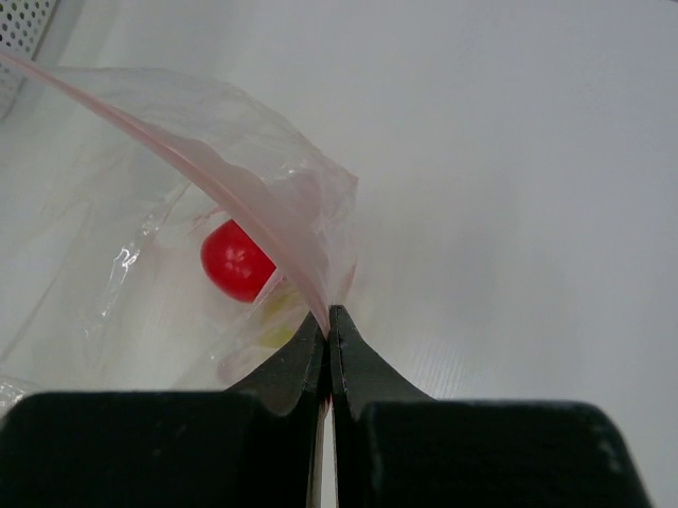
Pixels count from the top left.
depth from camera for the surface at (581, 73)
=> 17.1in.
What distance separates the surface at (180, 321) from the camera?
=> Around 15.3in.
What's the z-distance of the surface at (668, 143) from the camera?
=> Its depth is about 16.5in.
